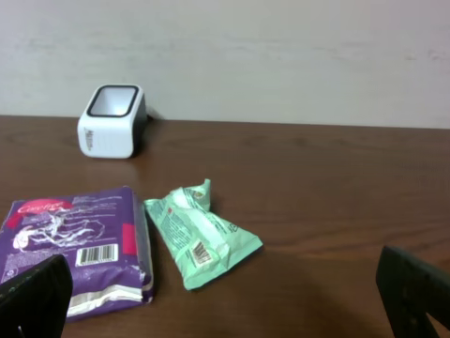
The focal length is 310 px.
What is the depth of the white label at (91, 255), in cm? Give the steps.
Real size ≈ 3.2 cm
Edges: (77, 258), (117, 252)
Size in pixels = √((117 - 77)² + (258 - 252)²) = 40 px
Distance from the camera = focal length · real size / size in pixels = 310 · 3.2 / 40 = 24.8 cm
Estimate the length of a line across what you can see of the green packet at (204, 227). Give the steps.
Real size ≈ 9.6 cm
Edges: (185, 188), (226, 271)
Size in pixels = √((226 - 185)² + (271 - 188)²) = 93 px
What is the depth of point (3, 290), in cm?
7.0
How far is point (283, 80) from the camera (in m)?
0.559
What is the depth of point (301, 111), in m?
0.587
